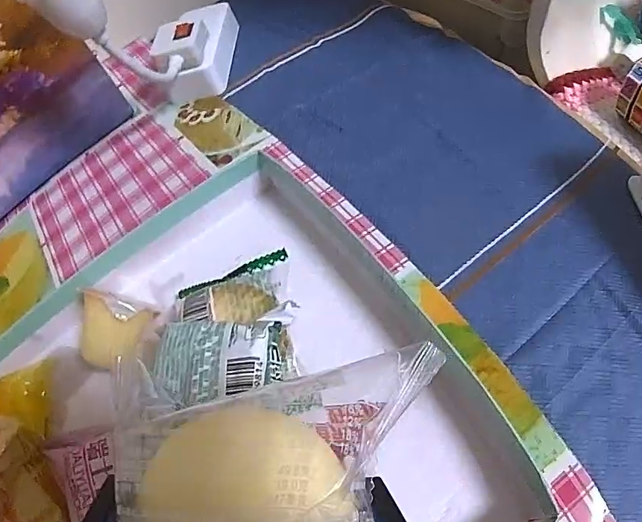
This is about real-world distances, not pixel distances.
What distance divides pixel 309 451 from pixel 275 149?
0.743ft

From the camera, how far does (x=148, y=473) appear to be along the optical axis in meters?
0.10

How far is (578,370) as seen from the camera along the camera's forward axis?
7.55 inches

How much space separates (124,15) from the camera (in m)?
0.40

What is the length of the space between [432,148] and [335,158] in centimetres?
6.1

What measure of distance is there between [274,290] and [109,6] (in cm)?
37.4

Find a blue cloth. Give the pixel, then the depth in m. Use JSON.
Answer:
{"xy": [454, 135], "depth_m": 0.279}

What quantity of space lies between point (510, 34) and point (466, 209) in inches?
9.36

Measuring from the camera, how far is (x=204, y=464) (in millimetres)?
98

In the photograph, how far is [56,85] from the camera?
0.30 m

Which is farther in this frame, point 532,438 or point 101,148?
point 101,148

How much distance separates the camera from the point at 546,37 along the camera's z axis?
0.933 ft

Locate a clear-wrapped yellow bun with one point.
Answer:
(241, 487)

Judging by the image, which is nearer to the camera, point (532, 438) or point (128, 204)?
point (532, 438)

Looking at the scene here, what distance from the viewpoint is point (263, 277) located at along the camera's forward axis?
0.720 feet

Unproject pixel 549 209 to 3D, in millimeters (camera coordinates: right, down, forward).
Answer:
(131, -35, 241)

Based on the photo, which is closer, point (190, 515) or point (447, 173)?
point (190, 515)

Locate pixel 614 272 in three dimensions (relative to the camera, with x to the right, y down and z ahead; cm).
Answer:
(16.2, -0.4, 21.5)

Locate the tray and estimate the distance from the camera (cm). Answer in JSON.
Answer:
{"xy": [460, 392], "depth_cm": 18.3}

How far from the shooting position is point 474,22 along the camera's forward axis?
1.261 feet
